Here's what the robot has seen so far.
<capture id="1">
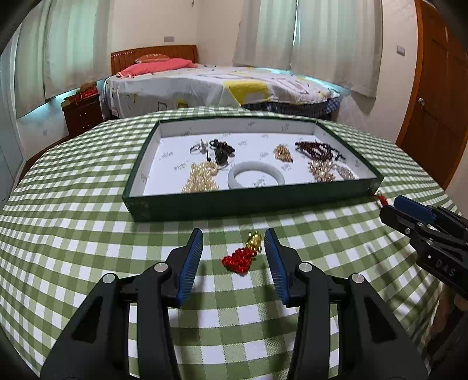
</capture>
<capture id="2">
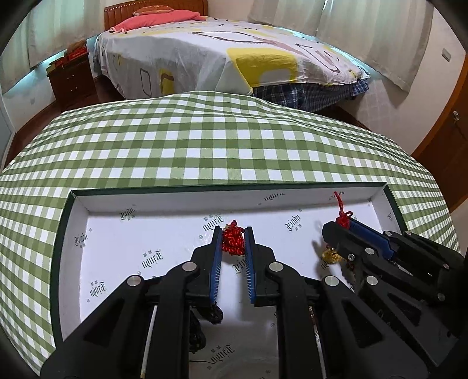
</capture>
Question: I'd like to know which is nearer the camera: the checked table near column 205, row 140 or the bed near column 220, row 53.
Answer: checked table

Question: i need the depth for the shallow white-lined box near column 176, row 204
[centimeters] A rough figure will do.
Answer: 14

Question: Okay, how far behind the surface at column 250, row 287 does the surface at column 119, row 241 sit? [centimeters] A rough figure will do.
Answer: 5

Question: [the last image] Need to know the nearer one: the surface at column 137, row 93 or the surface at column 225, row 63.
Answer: surface at column 225, row 63

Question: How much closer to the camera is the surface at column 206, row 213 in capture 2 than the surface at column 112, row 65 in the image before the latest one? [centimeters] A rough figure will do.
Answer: 129

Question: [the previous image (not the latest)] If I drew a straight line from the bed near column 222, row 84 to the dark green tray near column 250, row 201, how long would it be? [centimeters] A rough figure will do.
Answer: 48

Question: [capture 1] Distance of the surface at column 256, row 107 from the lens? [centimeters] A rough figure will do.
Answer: 63

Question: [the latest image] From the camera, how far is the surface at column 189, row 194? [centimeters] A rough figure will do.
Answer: 13

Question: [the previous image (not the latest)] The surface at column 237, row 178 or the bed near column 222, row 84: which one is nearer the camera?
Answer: surface at column 237, row 178

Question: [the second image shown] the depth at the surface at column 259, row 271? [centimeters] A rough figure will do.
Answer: 8

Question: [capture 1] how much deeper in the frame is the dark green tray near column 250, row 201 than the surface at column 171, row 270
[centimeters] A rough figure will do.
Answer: 9

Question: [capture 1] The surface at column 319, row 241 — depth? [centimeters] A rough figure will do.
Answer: 16

